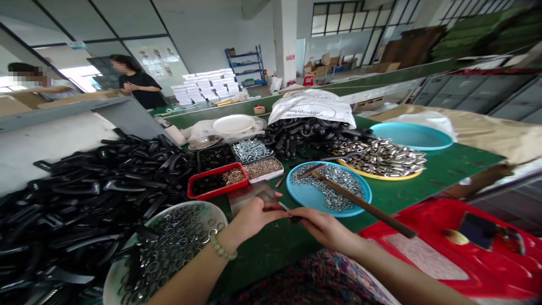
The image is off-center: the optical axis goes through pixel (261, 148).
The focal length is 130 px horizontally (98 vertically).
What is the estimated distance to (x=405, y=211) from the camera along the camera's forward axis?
691 millimetres

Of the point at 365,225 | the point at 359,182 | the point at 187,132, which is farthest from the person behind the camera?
the point at 187,132

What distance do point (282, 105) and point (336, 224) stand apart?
0.661 meters

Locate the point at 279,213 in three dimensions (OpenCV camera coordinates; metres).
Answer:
(0.035, 0.172, 0.257)

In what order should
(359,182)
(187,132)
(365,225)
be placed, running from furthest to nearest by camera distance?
1. (187,132)
2. (359,182)
3. (365,225)

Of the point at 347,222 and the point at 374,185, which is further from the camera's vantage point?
the point at 374,185

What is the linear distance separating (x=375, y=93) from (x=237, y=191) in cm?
199.2

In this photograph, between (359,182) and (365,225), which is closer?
(365,225)

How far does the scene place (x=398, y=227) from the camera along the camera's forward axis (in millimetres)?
280

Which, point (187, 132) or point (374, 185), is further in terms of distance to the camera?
point (187, 132)

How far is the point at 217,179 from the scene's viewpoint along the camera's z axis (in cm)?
47.6

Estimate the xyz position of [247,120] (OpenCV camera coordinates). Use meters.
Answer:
(-0.094, -0.245, 0.874)

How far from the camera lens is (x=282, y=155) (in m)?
0.587

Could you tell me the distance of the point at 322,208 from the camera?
37.5cm

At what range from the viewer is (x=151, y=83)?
1904mm

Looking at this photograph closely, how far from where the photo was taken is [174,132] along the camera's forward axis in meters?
0.787

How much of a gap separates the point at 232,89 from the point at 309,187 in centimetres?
235.0

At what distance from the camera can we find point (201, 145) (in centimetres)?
77.9

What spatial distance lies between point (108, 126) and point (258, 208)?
2.606ft

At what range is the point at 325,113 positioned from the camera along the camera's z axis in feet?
1.967

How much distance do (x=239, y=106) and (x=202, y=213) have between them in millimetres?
2070

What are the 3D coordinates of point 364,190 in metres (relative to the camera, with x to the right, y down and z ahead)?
(0.320, 0.173, 0.402)

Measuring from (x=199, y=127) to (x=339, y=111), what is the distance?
2.587ft
